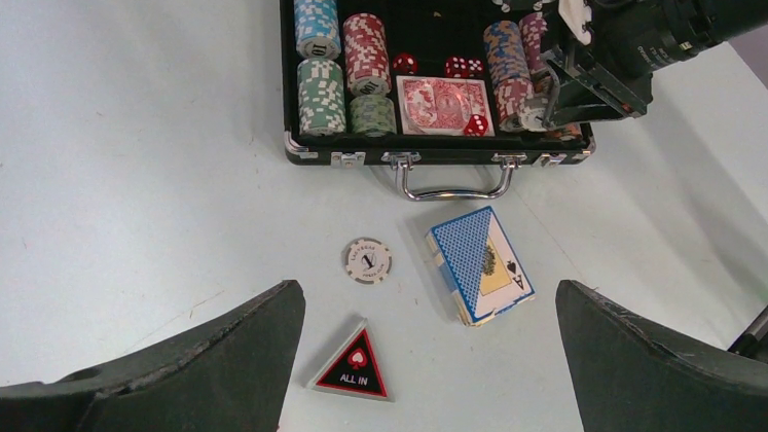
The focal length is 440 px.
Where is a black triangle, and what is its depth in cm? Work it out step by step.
Pixel: (352, 376)
Edges: (316, 382), (376, 362)
Span in the image = √((376 - 316)² + (382 - 362)²) = 63 px
True span ≈ 4.8 cm
Distance = focal length · true span / span in the image = 440 · 4.8 / 63 = 33.5 cm
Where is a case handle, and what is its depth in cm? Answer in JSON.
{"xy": [401, 160], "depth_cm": 38.5}
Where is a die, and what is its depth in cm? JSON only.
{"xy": [403, 61], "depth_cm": 42.6}
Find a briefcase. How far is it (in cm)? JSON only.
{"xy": [434, 27], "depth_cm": 47.2}
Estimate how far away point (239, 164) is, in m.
0.380
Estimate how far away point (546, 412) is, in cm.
38.1
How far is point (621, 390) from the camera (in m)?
0.098
